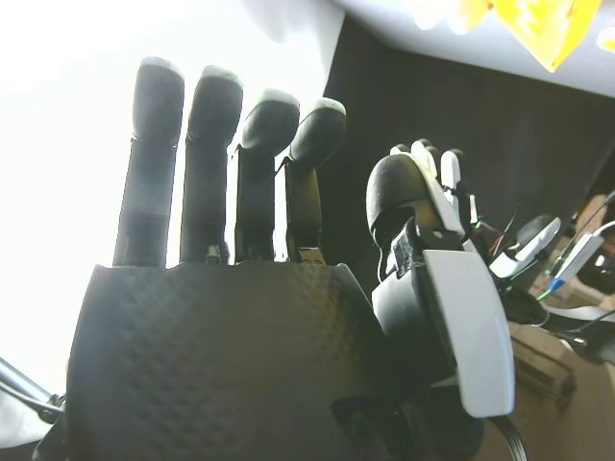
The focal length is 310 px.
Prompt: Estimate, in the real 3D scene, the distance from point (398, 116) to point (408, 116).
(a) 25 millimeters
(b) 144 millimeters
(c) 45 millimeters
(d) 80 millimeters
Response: a

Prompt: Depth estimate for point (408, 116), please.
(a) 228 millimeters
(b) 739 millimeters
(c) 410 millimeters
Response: b

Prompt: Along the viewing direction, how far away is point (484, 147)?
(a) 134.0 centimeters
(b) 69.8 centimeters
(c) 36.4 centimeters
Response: b

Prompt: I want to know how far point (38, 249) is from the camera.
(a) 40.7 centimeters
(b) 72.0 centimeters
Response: a

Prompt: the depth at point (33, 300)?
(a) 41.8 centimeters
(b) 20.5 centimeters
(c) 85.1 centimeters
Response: a

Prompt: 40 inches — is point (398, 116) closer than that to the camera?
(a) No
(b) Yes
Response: b

